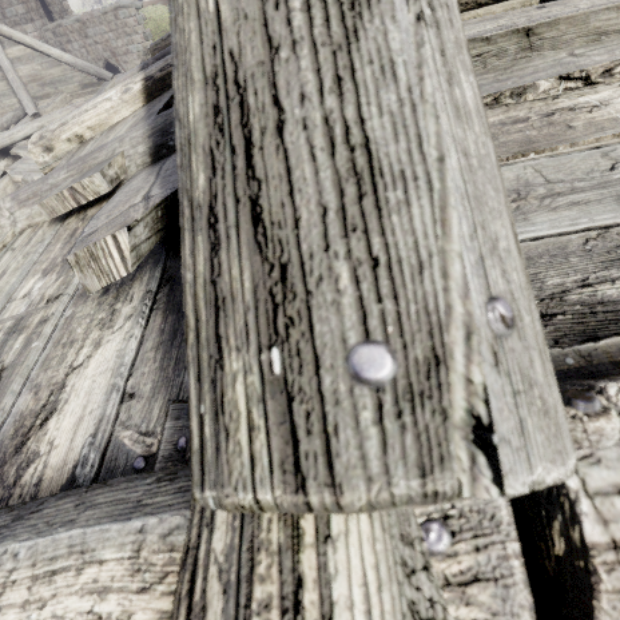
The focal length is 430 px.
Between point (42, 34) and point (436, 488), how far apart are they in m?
33.3

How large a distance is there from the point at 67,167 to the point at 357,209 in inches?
103

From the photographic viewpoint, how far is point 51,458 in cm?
98

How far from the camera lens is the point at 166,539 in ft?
1.86

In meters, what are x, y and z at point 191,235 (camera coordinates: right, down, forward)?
(-0.14, -0.09, 0.51)

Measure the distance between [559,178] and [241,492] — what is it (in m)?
1.36

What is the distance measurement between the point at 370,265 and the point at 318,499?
0.69ft

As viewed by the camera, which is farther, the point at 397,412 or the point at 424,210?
the point at 424,210

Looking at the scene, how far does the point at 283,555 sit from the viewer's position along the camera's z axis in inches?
17.1

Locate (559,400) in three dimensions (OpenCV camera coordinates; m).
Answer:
(0.26, 0.10, 0.47)

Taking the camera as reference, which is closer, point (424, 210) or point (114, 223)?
point (424, 210)

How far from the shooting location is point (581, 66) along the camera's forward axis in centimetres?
172

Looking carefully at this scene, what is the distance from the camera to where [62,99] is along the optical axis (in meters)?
18.9

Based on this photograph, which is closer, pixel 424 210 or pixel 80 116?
pixel 424 210

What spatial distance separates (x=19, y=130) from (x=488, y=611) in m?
18.7

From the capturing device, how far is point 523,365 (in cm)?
41

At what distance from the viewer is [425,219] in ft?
1.34

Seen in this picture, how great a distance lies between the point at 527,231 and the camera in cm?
117

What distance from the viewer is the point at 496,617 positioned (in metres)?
0.43

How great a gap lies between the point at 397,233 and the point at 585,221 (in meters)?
1.00

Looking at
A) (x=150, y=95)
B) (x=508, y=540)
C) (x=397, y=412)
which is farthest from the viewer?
(x=150, y=95)

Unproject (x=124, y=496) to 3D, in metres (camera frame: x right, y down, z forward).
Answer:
(-0.31, 0.31, 0.67)

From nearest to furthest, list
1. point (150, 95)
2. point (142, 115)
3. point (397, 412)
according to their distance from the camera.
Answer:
point (397, 412) → point (142, 115) → point (150, 95)
